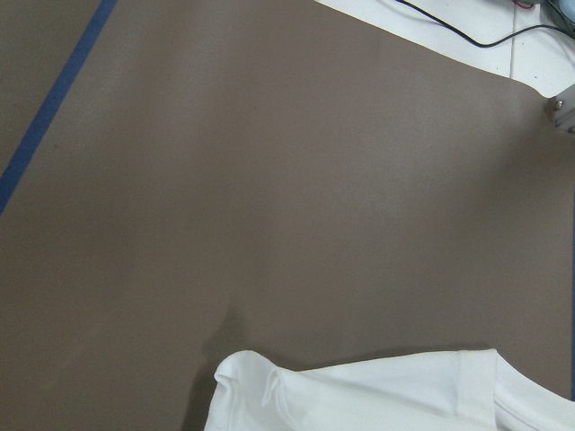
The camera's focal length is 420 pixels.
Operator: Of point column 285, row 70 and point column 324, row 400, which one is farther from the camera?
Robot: Point column 285, row 70.
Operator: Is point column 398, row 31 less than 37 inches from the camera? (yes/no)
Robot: Yes.
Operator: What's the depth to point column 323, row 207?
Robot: 11.3 inches.
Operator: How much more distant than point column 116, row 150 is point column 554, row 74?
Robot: 11.1 inches.
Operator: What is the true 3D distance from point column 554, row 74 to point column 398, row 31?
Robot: 8.9 inches.
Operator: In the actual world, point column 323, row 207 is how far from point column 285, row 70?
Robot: 4.3 inches.
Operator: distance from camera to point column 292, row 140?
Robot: 11.7 inches.
